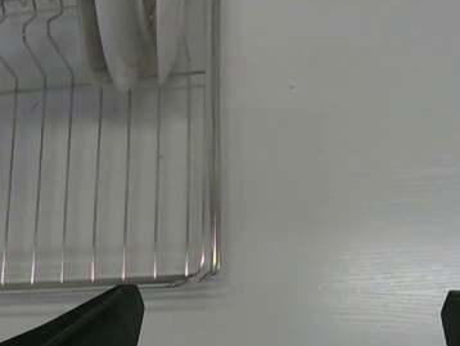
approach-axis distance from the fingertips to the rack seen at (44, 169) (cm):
29.1
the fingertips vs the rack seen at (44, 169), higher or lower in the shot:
lower
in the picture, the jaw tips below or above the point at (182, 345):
above
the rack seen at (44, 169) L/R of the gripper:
left
